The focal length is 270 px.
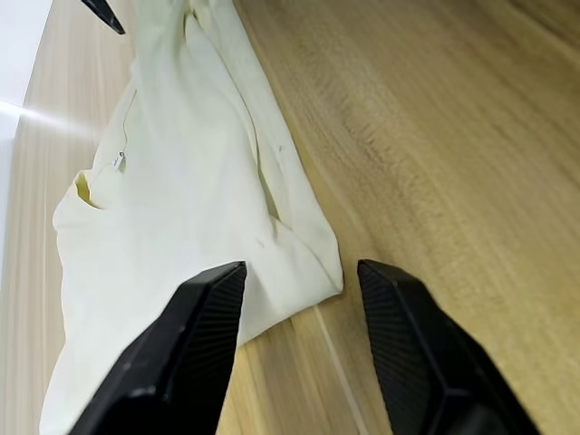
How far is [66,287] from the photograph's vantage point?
230mm

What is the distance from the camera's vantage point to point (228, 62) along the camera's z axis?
164 millimetres

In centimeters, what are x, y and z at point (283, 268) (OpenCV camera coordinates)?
(-0.4, 1.3, 10.7)

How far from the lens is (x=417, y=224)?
0.10 metres

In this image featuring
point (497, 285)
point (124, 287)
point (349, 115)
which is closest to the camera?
point (497, 285)

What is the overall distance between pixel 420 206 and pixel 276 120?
82 mm

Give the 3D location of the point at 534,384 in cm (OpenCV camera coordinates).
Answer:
(6.8, 4.3, 7.7)

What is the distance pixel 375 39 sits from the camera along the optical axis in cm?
11.9

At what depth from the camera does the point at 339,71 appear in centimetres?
12.6

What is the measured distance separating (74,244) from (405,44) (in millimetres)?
278

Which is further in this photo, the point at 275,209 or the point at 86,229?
the point at 86,229

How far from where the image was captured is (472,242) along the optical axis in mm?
89

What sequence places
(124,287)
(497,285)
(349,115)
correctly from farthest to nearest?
(124,287)
(349,115)
(497,285)

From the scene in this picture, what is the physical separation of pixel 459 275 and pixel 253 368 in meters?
0.09

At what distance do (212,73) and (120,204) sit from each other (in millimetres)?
120

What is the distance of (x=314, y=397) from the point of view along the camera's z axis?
0.11 metres

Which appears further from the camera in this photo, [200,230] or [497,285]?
[200,230]

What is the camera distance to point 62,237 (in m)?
0.25

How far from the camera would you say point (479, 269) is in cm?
8.7

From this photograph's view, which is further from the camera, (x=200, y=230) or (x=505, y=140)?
(x=200, y=230)

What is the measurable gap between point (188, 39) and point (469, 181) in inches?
8.05

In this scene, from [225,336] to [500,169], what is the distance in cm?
10.0

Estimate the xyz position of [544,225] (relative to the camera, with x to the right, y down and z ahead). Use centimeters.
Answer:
(7.4, -0.3, 8.1)
